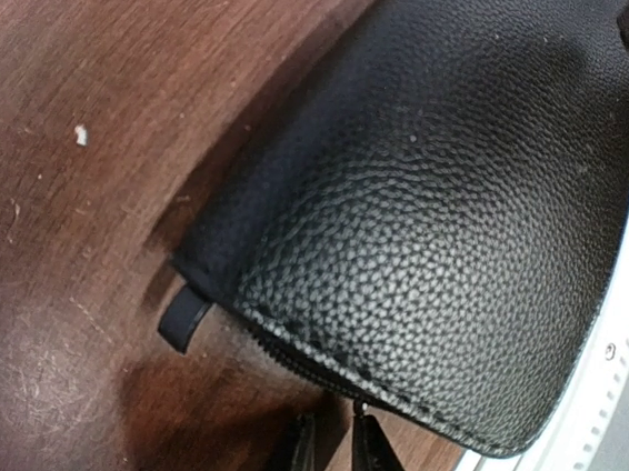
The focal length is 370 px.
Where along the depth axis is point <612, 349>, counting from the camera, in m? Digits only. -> 0.155
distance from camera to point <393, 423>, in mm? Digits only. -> 106
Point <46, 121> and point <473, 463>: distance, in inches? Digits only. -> 7.1
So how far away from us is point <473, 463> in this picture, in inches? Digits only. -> 4.7
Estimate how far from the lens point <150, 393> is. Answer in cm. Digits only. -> 8.1
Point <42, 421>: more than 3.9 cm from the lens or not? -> Yes
